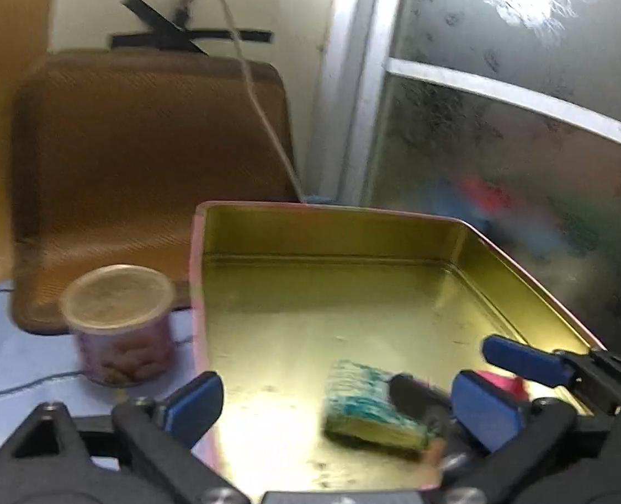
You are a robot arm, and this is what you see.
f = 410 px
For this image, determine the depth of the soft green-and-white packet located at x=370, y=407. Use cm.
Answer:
About 23.5 cm from the camera.
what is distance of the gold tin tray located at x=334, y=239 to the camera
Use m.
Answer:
Close to 0.439 m.
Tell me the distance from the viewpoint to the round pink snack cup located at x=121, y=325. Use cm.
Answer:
About 24.5 cm from the camera.
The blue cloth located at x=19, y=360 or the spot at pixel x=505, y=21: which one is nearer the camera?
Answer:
The blue cloth located at x=19, y=360 is closer to the camera.
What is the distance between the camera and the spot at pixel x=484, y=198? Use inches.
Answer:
It's about 19.9 in away.
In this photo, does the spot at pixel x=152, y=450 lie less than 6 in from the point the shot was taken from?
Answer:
Yes
